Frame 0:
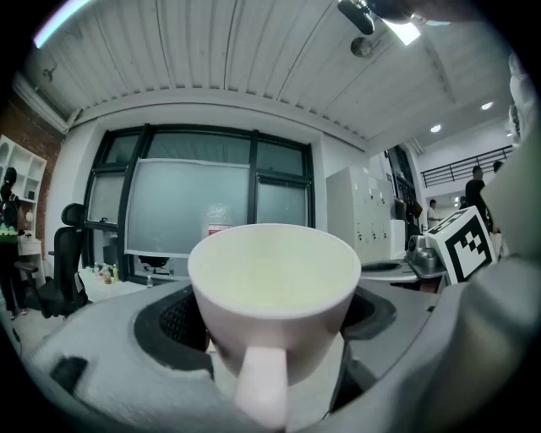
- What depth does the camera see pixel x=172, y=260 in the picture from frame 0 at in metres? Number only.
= 1.28
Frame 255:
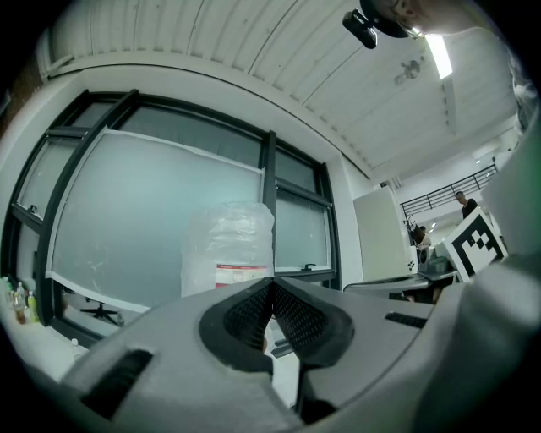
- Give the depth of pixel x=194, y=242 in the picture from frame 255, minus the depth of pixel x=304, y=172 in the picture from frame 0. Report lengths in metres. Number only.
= -1.73
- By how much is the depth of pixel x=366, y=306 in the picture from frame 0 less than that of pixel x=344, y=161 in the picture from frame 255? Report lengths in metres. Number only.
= 1.50
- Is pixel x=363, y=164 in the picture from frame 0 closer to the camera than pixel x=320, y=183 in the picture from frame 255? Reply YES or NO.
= NO.
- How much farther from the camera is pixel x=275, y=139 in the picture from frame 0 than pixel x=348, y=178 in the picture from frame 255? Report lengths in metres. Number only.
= 0.35
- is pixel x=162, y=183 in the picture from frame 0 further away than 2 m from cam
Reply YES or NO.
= NO.
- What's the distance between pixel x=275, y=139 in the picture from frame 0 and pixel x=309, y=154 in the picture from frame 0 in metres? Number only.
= 0.59
